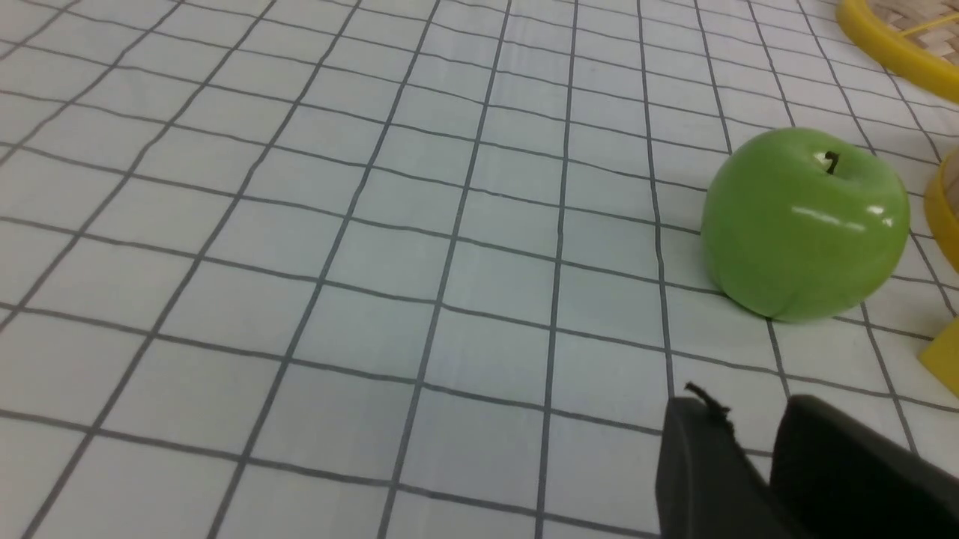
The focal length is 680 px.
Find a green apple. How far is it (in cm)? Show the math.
Position in the image: (806, 223)
Edge pixels: (758, 314), (845, 142)
Size in the image = sqrt((845 - 758)**2 + (314 - 142)**2) = 193 px
True size ~ 7.8 cm
Depth = focal length * true size / size in the image = 680 * 7.8 / 193 = 27.5 cm
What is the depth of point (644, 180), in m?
0.355
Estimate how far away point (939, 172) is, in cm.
39.5
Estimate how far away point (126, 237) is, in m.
0.264
